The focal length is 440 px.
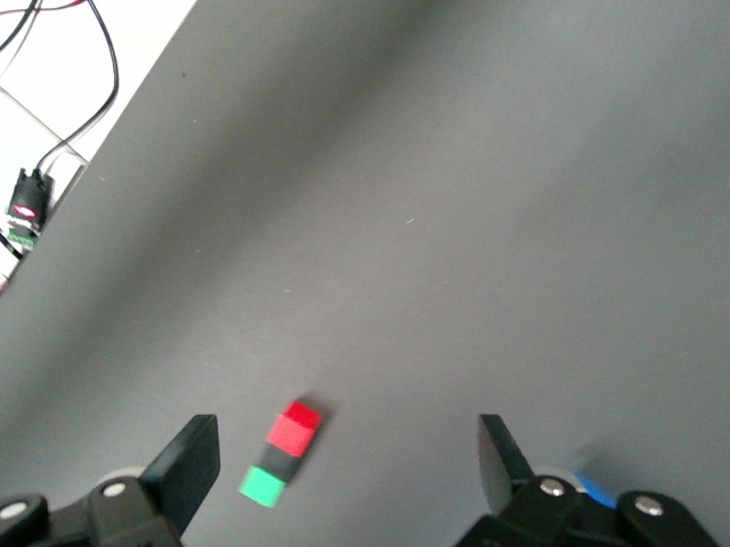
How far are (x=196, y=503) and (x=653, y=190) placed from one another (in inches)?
17.16

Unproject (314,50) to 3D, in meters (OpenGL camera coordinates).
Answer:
(-0.052, 0.218, -0.426)

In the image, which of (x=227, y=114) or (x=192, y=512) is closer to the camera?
(x=192, y=512)

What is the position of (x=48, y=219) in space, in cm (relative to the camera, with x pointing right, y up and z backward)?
(-36.9, 6.5, -50.5)

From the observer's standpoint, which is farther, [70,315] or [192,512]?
[70,315]

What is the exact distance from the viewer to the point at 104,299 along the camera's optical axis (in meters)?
0.488

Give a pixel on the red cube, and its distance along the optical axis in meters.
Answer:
(297,425), 0.443 meters

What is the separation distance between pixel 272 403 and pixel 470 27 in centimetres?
42.5

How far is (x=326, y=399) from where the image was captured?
469 mm

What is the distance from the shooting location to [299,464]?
47.4cm

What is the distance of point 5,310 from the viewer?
1.660ft

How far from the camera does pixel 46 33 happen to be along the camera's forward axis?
478 millimetres

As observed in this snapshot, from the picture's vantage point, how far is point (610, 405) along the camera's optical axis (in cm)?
42.6

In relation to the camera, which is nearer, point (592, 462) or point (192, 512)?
point (192, 512)

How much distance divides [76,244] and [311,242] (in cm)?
26.7

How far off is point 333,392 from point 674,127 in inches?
16.15

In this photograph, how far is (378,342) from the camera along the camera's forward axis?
1.486 ft

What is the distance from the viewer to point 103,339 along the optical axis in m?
0.494
